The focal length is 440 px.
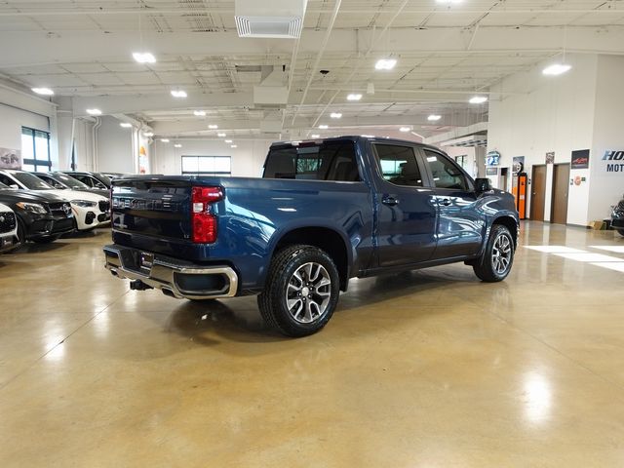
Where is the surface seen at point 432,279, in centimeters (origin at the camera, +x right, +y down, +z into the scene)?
(160, 60, 590)

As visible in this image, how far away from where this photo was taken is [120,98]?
1833 cm

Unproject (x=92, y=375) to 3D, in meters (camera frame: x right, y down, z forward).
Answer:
(-1.46, 0.94, 2.94)

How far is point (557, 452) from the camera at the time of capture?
2104 mm

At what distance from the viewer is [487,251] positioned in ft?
17.7

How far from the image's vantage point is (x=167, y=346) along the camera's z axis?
345 cm

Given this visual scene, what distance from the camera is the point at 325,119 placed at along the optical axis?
25.3m

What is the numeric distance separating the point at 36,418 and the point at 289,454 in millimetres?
1415

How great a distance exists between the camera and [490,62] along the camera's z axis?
576 inches

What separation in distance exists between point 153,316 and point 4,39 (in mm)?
10444

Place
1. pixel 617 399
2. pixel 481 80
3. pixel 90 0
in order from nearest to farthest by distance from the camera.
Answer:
pixel 617 399 → pixel 90 0 → pixel 481 80

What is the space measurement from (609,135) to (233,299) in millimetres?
13265

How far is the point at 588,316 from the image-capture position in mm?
4289

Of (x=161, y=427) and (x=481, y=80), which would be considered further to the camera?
(x=481, y=80)

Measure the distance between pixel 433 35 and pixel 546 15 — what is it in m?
2.54

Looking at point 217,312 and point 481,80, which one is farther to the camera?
point 481,80

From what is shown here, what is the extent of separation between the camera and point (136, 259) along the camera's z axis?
351 cm

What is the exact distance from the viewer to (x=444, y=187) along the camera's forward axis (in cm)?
479

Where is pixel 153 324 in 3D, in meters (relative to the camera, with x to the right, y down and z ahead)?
(-1.43, 0.81, 3.99)

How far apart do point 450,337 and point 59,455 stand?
9.26ft

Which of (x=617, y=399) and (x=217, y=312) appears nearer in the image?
(x=617, y=399)

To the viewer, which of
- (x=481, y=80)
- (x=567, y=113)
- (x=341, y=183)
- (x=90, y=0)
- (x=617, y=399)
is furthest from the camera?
(x=481, y=80)

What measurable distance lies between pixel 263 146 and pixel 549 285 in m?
31.1
